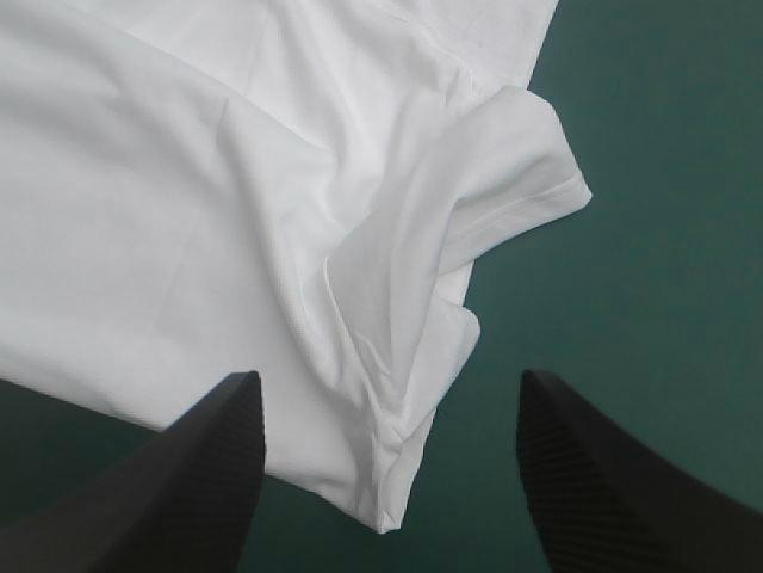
Question: sideways move needed to align with the T-shirt at (x=264, y=185)? A rough figure will do. Say it as you would aloud.
Answer: six centimetres to the left

Question: Given the gripper's current pointing direction, how far ahead of the fingertips is the T-shirt at (x=264, y=185)? A rough figure will do. Say it as you would aloud.
Answer: nineteen centimetres

